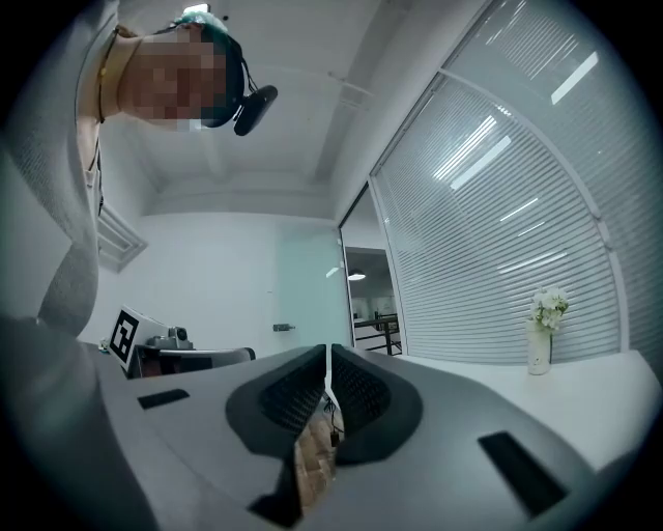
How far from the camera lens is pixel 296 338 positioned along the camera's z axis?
1.59 meters

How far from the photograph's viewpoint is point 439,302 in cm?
74.2

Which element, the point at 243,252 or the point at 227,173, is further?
the point at 227,173

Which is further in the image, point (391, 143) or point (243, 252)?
point (243, 252)

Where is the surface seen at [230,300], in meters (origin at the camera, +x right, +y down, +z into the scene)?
(-1.095, 0.345, 1.520)

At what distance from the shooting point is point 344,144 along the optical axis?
1.98 meters

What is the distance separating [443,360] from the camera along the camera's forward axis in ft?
2.16

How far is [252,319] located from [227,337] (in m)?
0.33

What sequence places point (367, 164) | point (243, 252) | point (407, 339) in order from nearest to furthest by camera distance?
point (407, 339) → point (367, 164) → point (243, 252)

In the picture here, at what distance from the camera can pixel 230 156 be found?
1866 millimetres

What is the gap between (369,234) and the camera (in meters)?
2.58

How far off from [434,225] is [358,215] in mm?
1928

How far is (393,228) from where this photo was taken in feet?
3.71

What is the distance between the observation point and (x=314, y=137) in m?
1.78

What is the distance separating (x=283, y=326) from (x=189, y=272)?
1.28 m

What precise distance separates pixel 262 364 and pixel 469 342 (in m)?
0.88

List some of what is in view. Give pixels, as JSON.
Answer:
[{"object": "flower vase", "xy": [541, 337]}]

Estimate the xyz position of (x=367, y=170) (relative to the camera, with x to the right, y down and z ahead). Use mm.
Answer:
(360, -989, 1422)
